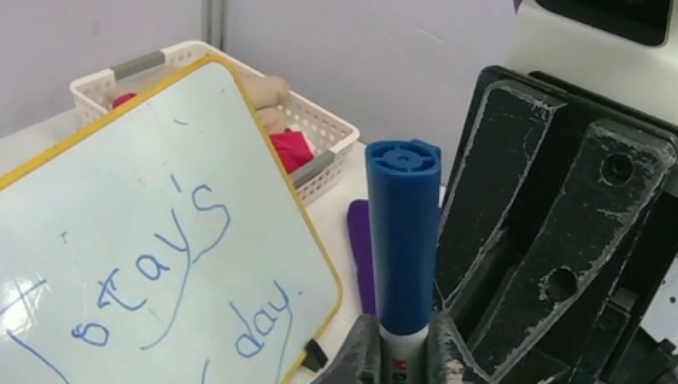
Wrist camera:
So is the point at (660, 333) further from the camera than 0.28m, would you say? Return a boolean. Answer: True
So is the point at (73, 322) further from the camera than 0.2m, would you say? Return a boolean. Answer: True
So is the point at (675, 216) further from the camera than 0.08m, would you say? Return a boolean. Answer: True
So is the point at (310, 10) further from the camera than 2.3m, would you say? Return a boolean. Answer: False
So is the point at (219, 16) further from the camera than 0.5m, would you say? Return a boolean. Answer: True
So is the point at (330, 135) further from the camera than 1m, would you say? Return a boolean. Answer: False
